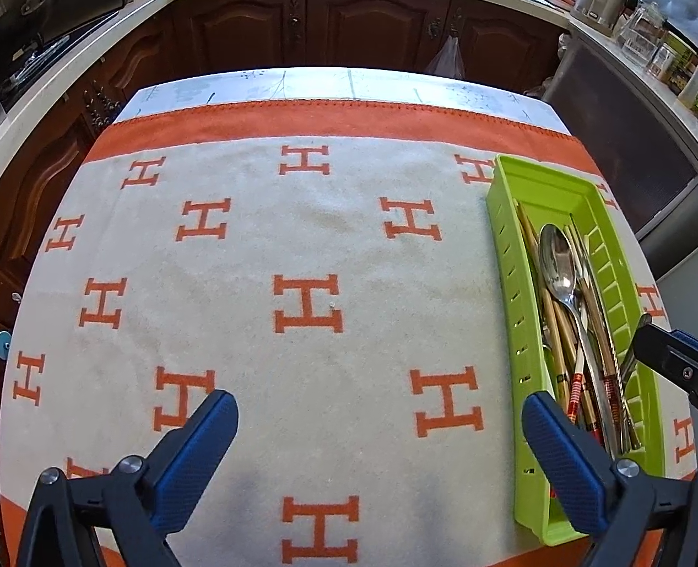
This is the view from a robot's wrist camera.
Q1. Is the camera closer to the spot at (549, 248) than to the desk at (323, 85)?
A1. yes

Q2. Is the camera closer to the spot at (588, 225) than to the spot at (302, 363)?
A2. no

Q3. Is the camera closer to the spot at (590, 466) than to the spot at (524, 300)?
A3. yes

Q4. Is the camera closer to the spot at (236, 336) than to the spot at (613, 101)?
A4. yes

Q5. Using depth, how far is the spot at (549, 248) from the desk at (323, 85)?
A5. 13.5 inches

